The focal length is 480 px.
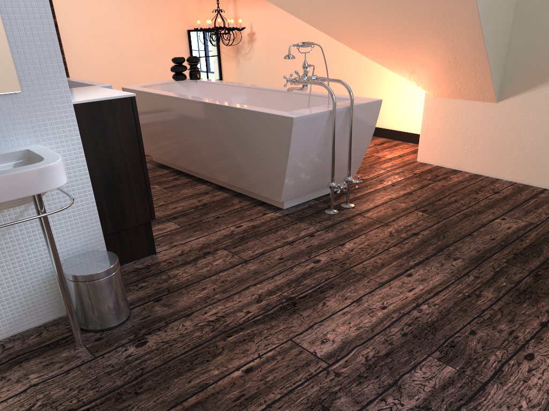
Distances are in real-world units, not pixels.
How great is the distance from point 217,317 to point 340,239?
0.95 m

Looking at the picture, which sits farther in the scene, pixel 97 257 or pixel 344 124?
pixel 344 124

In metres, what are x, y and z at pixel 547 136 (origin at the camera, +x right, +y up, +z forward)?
(1.86, 0.60, 3.24)

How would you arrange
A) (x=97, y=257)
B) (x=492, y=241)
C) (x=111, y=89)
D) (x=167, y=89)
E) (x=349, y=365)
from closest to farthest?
(x=349, y=365) < (x=97, y=257) < (x=111, y=89) < (x=492, y=241) < (x=167, y=89)

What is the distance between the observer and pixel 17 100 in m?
1.67

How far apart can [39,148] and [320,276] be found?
4.38ft

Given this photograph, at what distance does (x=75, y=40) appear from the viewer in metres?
4.96

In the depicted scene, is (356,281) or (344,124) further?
(344,124)

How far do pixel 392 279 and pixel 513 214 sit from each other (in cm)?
118

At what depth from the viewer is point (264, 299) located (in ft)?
7.02

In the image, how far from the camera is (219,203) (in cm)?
326

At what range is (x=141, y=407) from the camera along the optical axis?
158 cm

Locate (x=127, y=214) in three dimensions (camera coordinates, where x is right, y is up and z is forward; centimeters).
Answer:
(-74, 5, 238)

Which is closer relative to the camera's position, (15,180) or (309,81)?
(15,180)

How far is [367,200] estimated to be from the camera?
3.23 metres

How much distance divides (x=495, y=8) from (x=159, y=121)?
2486mm

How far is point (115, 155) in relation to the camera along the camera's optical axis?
224cm

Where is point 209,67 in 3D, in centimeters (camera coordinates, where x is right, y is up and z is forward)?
(-84, 203, 611)

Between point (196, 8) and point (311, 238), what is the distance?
425 cm

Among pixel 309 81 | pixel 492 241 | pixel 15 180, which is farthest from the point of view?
pixel 309 81

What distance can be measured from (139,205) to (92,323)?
693mm

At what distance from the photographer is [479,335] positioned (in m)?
1.86

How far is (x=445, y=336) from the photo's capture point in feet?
6.12
